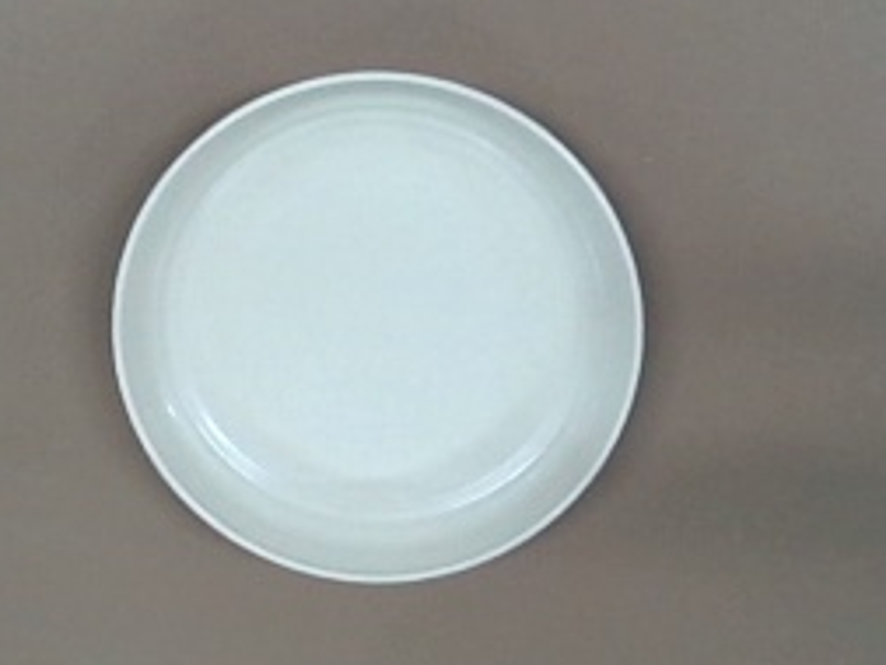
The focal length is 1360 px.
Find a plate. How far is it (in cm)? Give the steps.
Location: (376, 327)
Endpoints: (113, 327), (642, 327)
Span in pixels = 642 - 113 = 529 px
Real span ~ 19.8 cm
Distance = focal length * real span / span in pixels = 1360 * 19.8 / 529 = 50.9 cm
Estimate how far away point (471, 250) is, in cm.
51.9
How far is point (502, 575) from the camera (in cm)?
55.5
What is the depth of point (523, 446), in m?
0.533
